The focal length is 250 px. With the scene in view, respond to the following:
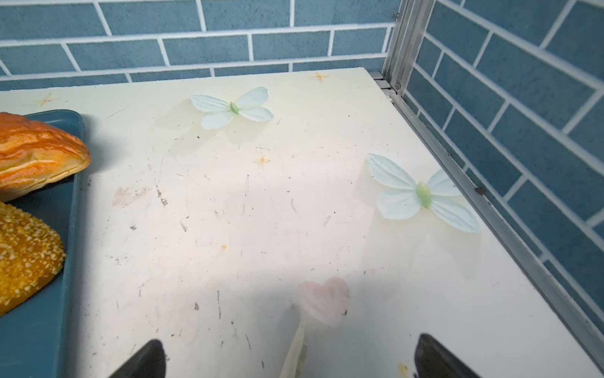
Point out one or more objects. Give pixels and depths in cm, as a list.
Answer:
- flat pastry [1,152]: 18.9 cm

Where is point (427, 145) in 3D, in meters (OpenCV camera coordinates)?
(0.142, -0.046, 0.303)

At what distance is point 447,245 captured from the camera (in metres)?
0.215

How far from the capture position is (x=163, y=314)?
0.524 ft

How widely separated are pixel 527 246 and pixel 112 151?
0.451m

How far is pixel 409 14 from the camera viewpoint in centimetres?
39.5

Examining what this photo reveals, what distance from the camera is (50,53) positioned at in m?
0.328

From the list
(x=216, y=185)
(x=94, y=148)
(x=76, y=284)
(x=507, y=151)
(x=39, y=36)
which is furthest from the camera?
(x=39, y=36)

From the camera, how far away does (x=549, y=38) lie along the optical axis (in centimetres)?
24.8

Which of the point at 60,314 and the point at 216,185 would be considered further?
the point at 216,185

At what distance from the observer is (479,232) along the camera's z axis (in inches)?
8.91

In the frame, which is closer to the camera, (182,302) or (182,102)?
(182,302)

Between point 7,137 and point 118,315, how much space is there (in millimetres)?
169

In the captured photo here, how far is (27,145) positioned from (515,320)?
38.8 cm

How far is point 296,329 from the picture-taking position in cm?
16.2

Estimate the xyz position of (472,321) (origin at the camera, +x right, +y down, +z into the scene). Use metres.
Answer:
(0.115, 0.084, 0.175)

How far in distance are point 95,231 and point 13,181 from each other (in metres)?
0.075

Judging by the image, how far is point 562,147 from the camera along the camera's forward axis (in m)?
0.243
